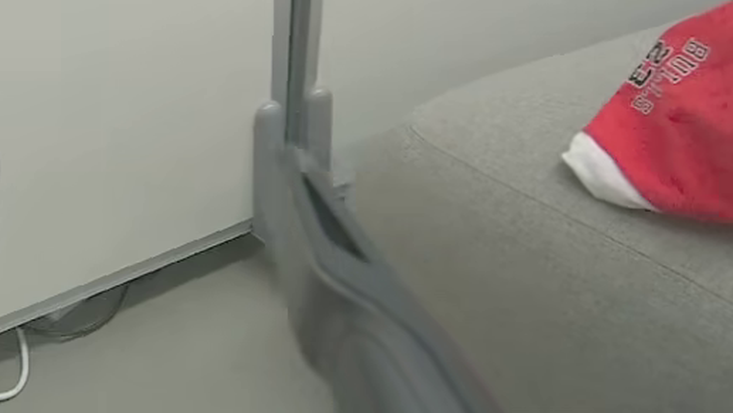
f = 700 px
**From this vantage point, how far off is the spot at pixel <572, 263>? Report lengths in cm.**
50.4

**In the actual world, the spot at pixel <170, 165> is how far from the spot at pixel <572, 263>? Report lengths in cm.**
44.9

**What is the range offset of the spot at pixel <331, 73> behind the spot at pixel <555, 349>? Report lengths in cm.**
38.6

